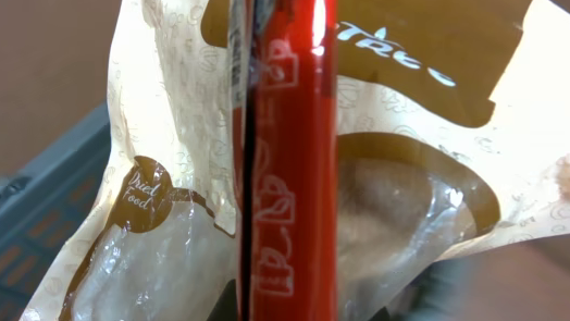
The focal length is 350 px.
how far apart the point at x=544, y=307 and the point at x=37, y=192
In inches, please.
26.0
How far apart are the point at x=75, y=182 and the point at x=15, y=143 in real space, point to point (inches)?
3.3
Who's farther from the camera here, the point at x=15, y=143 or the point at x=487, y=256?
point at x=487, y=256
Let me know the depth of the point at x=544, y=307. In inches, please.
20.4
